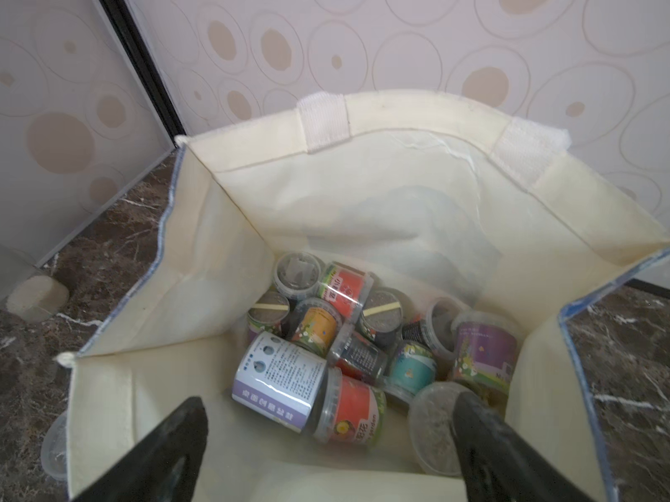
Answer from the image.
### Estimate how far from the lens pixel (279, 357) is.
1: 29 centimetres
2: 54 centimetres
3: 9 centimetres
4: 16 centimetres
1

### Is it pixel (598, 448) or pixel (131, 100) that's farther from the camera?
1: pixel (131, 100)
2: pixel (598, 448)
1

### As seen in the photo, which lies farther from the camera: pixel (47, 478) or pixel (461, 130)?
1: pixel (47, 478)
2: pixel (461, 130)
1

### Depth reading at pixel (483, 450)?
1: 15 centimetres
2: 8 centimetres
2

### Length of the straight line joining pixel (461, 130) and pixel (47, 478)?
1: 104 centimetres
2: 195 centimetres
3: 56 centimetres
3

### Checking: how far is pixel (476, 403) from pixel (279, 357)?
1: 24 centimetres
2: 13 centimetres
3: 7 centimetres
1

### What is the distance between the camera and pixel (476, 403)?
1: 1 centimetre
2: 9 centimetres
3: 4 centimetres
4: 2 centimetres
2

